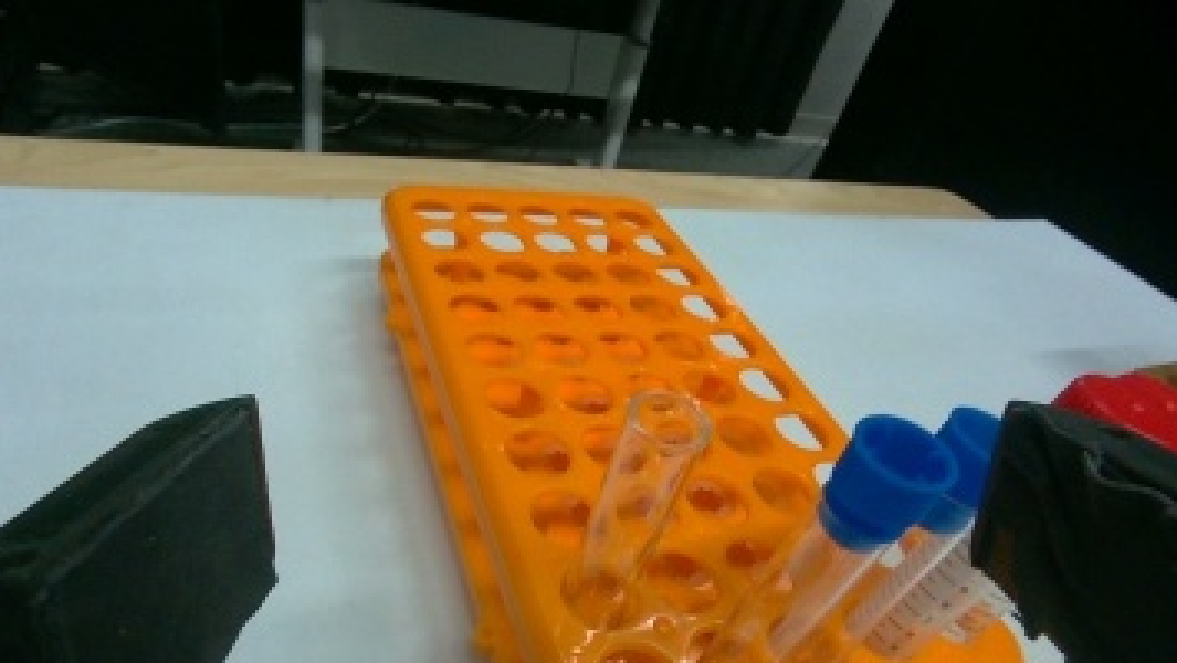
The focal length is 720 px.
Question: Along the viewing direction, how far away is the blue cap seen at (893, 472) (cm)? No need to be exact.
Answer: 11 centimetres.

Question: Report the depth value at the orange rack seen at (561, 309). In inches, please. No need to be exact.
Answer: 10 inches.

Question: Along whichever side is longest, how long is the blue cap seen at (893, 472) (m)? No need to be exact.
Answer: 0.02 metres.

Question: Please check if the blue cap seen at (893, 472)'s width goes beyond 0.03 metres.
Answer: No.

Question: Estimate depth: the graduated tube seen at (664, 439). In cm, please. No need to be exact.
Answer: 13 centimetres.

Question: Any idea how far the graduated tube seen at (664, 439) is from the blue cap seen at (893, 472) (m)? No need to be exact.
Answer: 0.04 metres.

